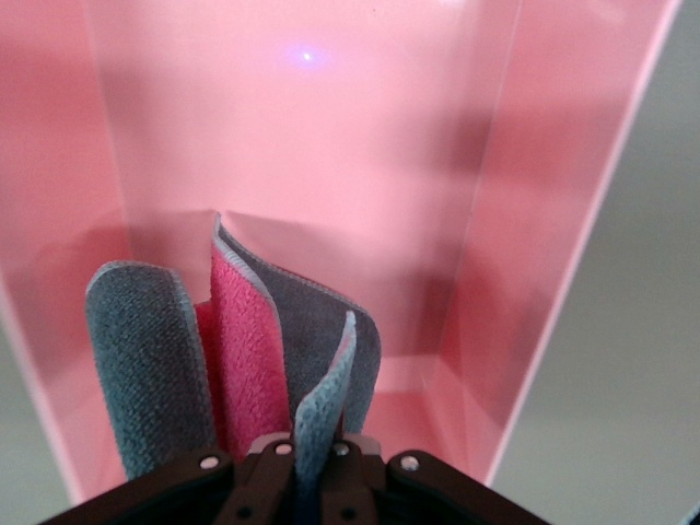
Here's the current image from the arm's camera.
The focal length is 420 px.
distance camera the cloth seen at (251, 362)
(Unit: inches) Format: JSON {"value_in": 6.7}
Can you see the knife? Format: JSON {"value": false}
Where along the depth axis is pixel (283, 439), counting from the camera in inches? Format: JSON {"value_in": 4.9}
